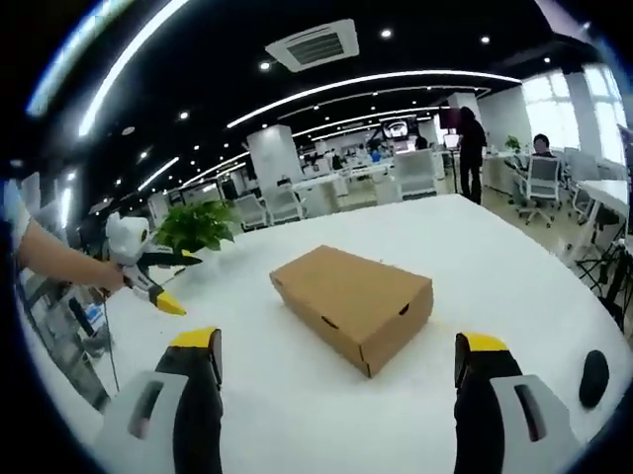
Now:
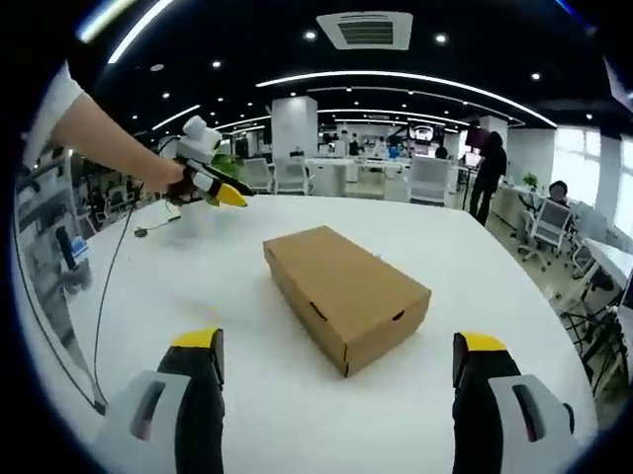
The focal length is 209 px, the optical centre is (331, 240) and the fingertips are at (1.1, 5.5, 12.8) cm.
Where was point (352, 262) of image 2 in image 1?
[353, 272]
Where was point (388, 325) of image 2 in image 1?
[396, 320]
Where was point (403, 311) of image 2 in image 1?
[407, 304]
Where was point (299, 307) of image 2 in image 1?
[314, 324]
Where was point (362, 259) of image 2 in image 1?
[362, 267]
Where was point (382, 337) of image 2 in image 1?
[393, 332]
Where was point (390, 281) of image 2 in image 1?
[391, 280]
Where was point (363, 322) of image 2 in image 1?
[372, 322]
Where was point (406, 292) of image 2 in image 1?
[408, 286]
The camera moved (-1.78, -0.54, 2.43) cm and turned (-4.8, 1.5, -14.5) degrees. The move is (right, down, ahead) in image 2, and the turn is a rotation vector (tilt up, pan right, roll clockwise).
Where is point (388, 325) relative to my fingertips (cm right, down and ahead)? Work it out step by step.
Same point in image 1: (396, 320)
Lens distortion: small
Without the rotation = (396, 320) rotated by (4.8, -1.5, 14.5) degrees = (369, 313)
Parallax in x = 369 - 388 = -19 px
Pixels from centre = 369 - 331 = 38 px
Depth = (focal length × move right - pixels from centre × move ahead) / parallax = (209 × (-1.78) - 38 × 2.43) / (-19) = (-372.02 - 92.34) / (-19) = -464.36 / (-19) = 24.4 cm
Right of the camera ≈ 7.2 cm
Down from the camera ≈ 10.8 cm
Offset = (right, down, depth) - fingertips = (7.2, 10.8, 24.4) - (1.1, 5.5, 12.8) = (6.1, 5.3, 11.6) cm
Would the fingertips close on that exact spot? no
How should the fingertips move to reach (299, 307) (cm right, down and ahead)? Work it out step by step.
Same point in image 1: (314, 324)
Lens distortion: too large to triangulate
Depth by eye ≈ 31.4 cm
Right of the camera ≈ -5.1 cm
Down from the camera ≈ 10.6 cm
Offset = (right, down, depth) - fingertips = (-5.1, 10.6, 31.4) - (1.1, 5.5, 12.8) = (-6.2, 5.1, 18.6) cm
Would the fingertips close on that exact spot? no
